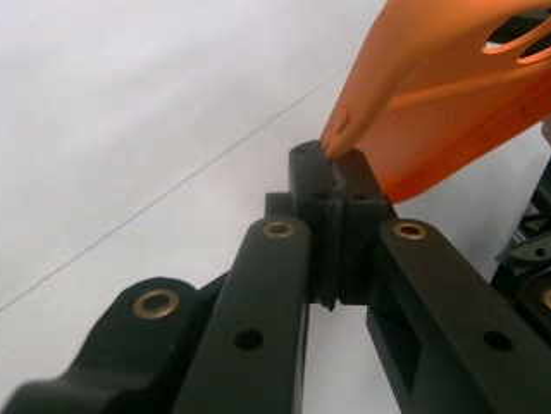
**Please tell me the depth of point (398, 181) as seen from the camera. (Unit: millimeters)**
187 millimeters.

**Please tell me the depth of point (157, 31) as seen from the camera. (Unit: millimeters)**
247 millimeters.

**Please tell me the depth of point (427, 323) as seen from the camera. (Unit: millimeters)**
59 millimeters.

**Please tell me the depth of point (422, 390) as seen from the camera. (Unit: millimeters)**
62 millimeters.

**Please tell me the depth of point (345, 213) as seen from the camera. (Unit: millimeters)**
88 millimeters.

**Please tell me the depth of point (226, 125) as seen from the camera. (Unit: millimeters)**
241 millimeters.

